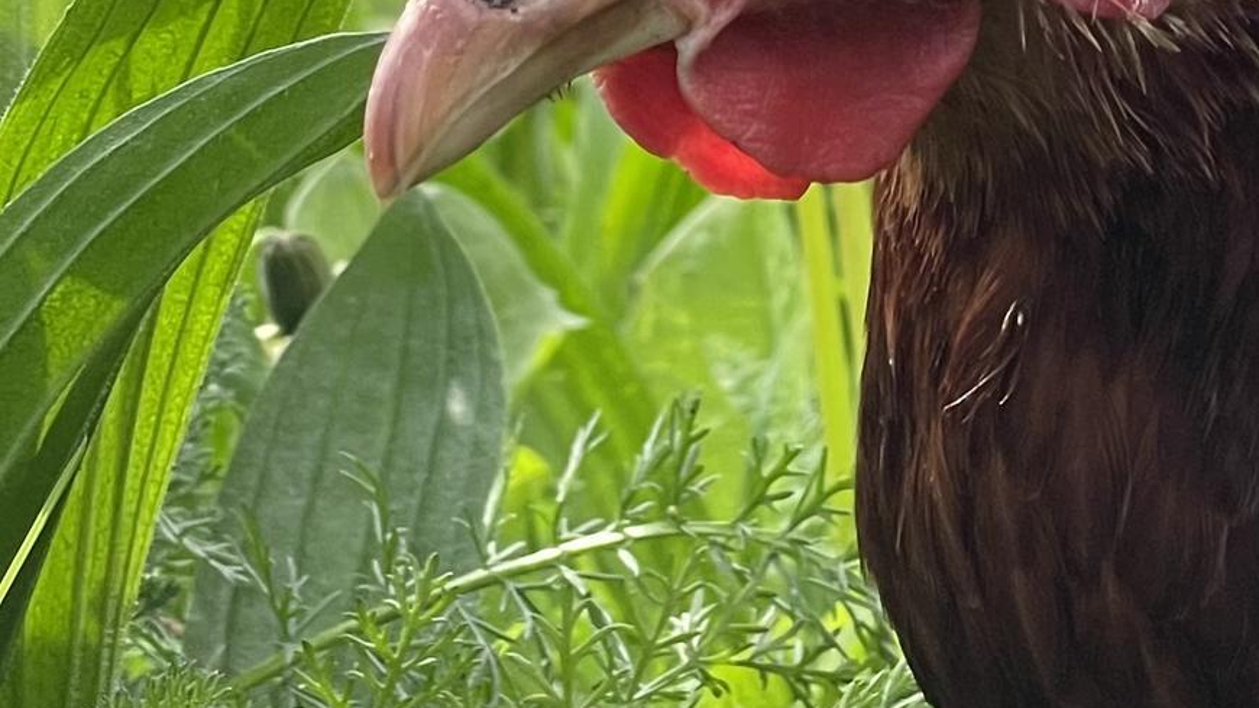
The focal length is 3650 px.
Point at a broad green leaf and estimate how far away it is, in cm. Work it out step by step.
Position in the image: (359, 432)
Endpoints: (235, 671), (460, 251)
Size in pixels = √((460 − 235)² + (671 − 251)²) = 476 px
Real size ≈ 3.9 cm
Distance = focal length × real size ÷ size in pixels = 3650 × 3.9 ÷ 476 = 29.9 cm
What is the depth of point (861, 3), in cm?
23.5
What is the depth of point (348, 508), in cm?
29.6
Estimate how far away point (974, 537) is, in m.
0.26
